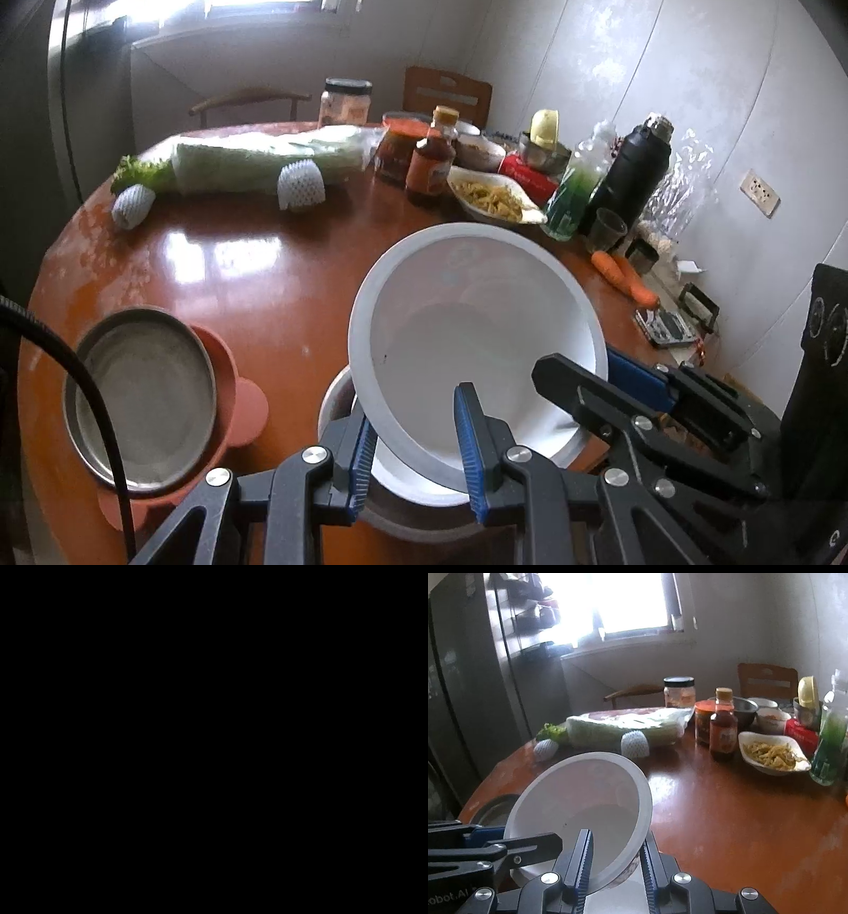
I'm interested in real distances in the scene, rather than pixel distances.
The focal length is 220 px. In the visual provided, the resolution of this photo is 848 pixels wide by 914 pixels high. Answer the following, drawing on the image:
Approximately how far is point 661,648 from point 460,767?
1.560 metres

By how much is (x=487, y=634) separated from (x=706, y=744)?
1.016m

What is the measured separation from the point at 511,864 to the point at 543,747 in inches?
19.05

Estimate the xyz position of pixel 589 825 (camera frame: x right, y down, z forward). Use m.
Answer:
(-0.040, 0.067, 0.171)

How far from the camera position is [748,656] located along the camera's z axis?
1.295 metres

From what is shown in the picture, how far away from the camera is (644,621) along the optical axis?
1389mm

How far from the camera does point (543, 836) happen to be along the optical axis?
0.396ft

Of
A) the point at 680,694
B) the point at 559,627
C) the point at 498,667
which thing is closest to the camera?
the point at 680,694

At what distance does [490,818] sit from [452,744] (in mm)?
1217

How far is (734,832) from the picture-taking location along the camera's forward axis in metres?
0.287

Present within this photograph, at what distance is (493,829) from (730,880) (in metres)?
0.263

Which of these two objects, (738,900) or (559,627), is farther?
(559,627)

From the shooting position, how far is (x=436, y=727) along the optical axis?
1.026 m

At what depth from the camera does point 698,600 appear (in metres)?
1.187

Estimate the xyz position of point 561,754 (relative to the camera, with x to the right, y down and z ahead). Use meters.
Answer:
(-0.210, 0.025, 0.582)

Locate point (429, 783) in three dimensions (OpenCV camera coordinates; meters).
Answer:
(-1.665, 0.240, 1.179)

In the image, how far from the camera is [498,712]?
36.60 inches

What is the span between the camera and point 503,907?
0.167 feet

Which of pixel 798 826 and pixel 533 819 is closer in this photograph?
pixel 533 819

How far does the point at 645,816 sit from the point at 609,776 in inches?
2.22

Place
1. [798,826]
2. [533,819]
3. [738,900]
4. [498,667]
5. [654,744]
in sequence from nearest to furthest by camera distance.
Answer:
1. [738,900]
2. [533,819]
3. [798,826]
4. [654,744]
5. [498,667]

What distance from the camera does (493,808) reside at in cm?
32.0

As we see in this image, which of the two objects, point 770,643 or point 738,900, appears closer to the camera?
point 738,900
